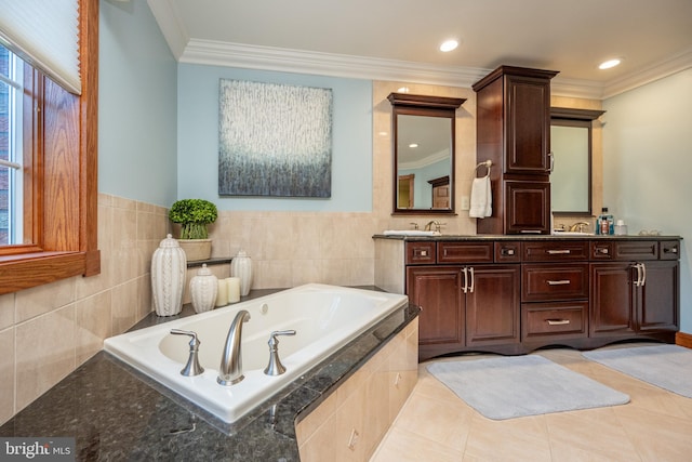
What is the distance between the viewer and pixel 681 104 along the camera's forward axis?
2.65 metres

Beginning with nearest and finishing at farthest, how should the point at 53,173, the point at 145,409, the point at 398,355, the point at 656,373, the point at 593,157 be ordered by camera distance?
the point at 145,409
the point at 53,173
the point at 398,355
the point at 656,373
the point at 593,157

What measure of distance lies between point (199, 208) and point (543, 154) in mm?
2763

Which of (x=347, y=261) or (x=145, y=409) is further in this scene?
(x=347, y=261)

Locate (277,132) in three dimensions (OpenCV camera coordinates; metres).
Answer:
(-0.55, -0.79, 2.54)

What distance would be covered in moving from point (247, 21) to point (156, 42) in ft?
2.01

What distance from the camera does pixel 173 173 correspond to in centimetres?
229

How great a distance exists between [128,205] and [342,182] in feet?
5.19

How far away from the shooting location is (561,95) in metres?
3.16

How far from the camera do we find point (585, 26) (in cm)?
223

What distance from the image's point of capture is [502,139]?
104 inches

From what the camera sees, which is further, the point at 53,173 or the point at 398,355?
the point at 398,355

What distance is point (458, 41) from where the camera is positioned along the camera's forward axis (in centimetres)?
239

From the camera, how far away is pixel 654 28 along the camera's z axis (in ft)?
7.45

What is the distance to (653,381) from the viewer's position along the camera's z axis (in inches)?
77.7

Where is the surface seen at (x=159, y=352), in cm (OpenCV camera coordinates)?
(-65, 42, 110)

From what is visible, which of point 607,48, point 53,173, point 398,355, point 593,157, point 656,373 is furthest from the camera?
point 593,157

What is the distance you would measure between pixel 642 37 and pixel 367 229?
8.32 feet

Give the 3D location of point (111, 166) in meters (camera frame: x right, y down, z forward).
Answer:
(-1.00, -0.28, 1.34)

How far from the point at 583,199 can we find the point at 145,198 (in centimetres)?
379

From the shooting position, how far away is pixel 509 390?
1.85 metres

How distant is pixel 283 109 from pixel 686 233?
3.46 metres

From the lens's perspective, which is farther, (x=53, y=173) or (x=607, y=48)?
(x=607, y=48)
